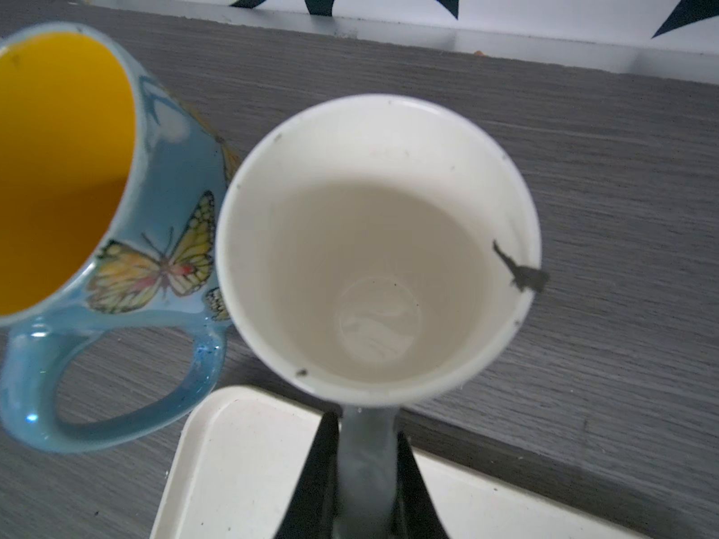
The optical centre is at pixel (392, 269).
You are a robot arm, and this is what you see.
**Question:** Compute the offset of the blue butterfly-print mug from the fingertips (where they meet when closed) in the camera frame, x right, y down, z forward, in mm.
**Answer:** (-110, -101, 4)

